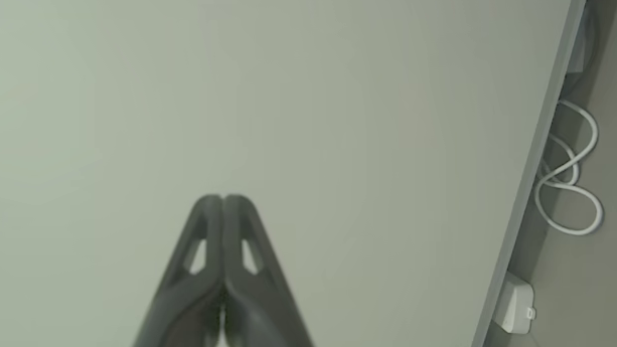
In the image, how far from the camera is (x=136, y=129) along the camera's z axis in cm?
70.7

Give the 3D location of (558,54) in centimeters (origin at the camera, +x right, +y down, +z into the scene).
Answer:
(34.4, -16.6, 73.9)

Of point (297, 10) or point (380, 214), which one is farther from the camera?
point (380, 214)

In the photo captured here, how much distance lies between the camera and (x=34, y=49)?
0.640 meters

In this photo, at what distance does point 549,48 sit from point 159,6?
21.23 inches

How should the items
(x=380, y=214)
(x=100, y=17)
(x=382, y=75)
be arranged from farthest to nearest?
(x=380, y=214)
(x=382, y=75)
(x=100, y=17)

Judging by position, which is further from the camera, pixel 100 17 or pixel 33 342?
pixel 33 342

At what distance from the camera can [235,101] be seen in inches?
27.89

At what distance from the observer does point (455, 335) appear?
0.945 metres

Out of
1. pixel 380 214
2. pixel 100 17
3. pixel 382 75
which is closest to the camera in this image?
pixel 100 17

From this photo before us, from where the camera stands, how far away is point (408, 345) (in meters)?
0.942

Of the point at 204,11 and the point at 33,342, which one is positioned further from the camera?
the point at 33,342

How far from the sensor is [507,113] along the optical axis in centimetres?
76.7

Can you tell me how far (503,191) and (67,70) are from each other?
27.10 inches

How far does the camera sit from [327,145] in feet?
2.475

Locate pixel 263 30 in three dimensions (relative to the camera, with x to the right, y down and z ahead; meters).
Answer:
(-0.062, -0.196, 0.672)

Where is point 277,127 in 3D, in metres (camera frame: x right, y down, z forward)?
(-0.047, -0.070, 0.732)

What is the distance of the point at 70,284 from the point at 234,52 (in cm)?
49.8

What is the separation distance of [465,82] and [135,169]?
19.79 inches

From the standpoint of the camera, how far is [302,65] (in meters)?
0.699

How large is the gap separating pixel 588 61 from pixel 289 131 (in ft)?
1.507

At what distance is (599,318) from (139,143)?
2.353ft

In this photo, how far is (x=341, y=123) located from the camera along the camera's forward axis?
74.2cm
